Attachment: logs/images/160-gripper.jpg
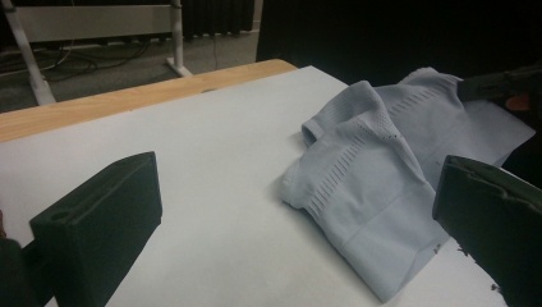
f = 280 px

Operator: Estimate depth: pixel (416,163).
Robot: 28.9 cm
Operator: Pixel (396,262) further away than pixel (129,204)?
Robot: yes
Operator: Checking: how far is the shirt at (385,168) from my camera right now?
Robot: 29.7 cm
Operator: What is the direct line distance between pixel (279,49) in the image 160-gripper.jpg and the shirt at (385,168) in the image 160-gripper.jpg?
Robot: 130.1 cm
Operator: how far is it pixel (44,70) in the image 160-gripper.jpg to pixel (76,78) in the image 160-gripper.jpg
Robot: 18.4 cm
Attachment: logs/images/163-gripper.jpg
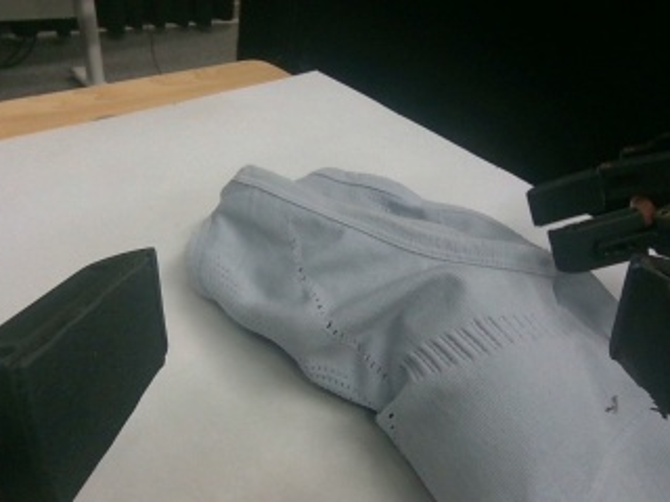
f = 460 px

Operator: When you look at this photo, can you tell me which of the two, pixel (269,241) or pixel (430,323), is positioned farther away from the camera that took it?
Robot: pixel (269,241)
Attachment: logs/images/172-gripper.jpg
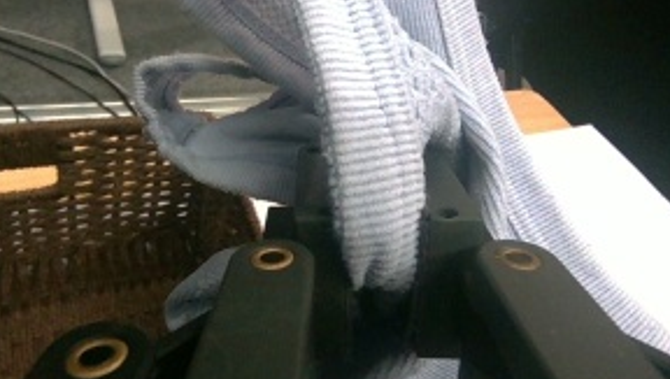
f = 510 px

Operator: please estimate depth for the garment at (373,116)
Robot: 8.2 cm
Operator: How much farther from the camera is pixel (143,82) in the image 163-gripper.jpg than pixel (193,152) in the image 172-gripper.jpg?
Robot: 36.2 cm
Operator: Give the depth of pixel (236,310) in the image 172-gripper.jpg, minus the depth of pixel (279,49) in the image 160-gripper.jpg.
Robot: -140.2 cm
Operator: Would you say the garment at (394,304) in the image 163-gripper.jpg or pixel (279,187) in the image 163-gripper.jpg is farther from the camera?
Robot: pixel (279,187) in the image 163-gripper.jpg
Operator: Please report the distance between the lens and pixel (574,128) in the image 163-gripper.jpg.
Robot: 65.4 cm
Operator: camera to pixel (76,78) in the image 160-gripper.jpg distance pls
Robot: 156.8 cm
